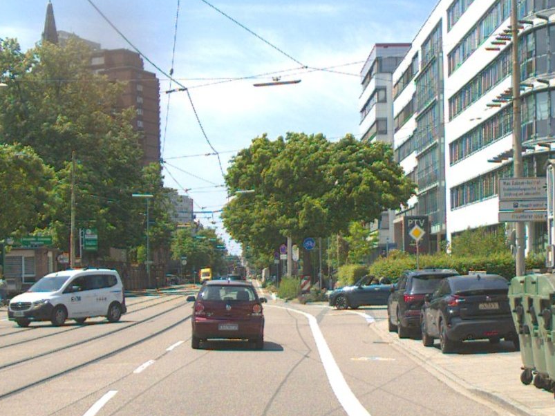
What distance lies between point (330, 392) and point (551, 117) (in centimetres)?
4416

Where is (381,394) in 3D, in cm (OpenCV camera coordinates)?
(141, 241, 1502)

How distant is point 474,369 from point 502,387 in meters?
3.51

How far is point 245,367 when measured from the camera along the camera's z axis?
63.1 ft

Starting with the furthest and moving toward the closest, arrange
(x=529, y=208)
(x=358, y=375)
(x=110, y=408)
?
(x=529, y=208), (x=358, y=375), (x=110, y=408)

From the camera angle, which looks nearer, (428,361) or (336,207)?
(428,361)

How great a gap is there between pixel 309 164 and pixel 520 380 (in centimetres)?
4482

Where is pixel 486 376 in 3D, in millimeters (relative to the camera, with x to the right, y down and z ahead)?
(3262, 2495, 17179)

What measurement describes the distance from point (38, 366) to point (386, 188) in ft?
142

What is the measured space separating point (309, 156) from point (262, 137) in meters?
4.55

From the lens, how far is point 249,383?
16535 mm

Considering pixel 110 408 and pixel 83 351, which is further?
pixel 83 351

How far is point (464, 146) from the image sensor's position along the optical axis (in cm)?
7570

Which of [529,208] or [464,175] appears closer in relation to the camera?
[529,208]

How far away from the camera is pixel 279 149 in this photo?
66931mm

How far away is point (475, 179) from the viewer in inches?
2857

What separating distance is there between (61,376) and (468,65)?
194 feet

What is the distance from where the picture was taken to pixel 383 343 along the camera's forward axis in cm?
2715

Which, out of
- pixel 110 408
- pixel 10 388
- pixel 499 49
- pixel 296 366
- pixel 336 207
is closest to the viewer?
pixel 110 408

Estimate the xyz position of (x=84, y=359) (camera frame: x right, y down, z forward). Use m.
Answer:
(-3.76, 2.82, 21.74)

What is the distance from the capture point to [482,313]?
2250 cm

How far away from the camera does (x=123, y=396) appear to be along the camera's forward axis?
14655 mm

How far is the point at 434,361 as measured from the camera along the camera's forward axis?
20657mm
